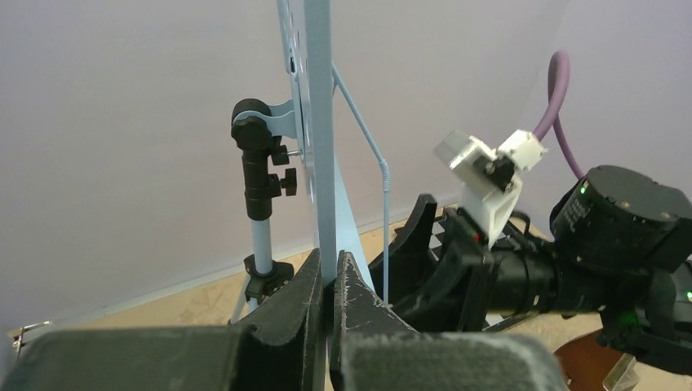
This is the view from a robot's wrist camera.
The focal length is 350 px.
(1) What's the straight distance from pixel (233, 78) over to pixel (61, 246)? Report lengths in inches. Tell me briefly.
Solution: In the real scene, pixel (233, 78) and pixel (61, 246) are separated by 15.8 in, point to point.
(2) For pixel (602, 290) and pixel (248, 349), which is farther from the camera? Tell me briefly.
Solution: Given pixel (602, 290) and pixel (248, 349), the farther one from the lens is pixel (602, 290).
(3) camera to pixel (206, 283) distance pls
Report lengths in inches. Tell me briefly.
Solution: In this image, the depth of pixel (206, 283) is roughly 28.7 in.
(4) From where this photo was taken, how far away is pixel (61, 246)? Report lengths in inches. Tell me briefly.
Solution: The range from the camera to pixel (61, 246) is 22.6 in.
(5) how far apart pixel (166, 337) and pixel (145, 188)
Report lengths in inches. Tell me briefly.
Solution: Taking depth into account, pixel (166, 337) and pixel (145, 188) are 25.1 in apart.
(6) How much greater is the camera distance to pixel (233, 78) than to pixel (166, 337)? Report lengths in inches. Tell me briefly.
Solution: Relative to the camera, pixel (233, 78) is deeper than pixel (166, 337) by 19.9 in.
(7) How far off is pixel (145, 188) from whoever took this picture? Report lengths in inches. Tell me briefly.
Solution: Seen from the camera, pixel (145, 188) lies at a depth of 22.9 in.
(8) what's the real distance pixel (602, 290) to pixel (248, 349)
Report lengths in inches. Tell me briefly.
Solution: From pixel (602, 290) to pixel (248, 349) it is 11.6 in.
